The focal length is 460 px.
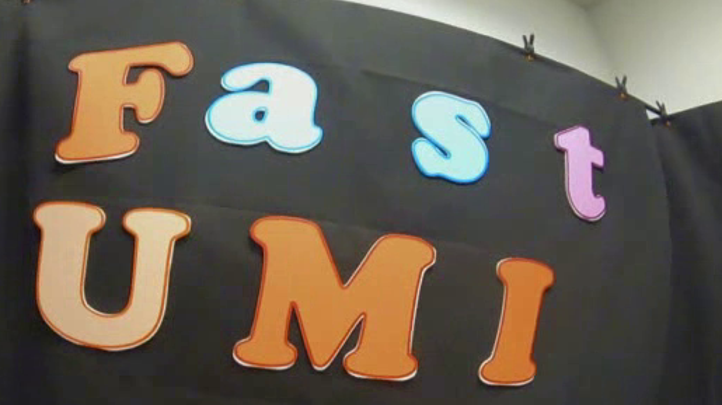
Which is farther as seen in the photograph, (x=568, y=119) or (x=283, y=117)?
(x=568, y=119)

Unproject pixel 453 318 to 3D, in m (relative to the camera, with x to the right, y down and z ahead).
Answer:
(0.201, 0.263, 0.899)

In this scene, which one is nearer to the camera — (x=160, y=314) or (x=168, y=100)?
(x=160, y=314)

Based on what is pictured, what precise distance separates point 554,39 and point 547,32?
0.034 m

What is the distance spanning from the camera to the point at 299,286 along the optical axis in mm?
821

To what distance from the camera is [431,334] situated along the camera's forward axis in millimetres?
876

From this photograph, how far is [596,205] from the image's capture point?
110.8cm

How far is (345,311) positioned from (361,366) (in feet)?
0.416

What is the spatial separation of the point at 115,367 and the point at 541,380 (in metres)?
0.948

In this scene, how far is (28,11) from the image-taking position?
82.3cm

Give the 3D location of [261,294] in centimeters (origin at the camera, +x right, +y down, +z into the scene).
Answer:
(-18.3, 19.4, 79.7)

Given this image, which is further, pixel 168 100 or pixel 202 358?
pixel 168 100

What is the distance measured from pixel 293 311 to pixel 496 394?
51.3 cm

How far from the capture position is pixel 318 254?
0.848m

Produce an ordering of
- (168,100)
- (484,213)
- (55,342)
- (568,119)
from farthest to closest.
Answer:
(568,119), (484,213), (168,100), (55,342)

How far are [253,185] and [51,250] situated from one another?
0.429 m

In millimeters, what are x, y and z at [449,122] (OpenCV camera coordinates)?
(211, -215, 1028)

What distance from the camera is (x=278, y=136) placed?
90.6 centimetres

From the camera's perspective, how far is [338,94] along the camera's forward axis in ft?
3.180

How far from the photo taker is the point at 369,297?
0.854m

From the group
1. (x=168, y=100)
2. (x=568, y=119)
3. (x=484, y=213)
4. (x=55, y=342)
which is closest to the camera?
(x=55, y=342)

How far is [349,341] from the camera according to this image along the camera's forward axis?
82.9 cm

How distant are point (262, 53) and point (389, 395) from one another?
87.3 cm
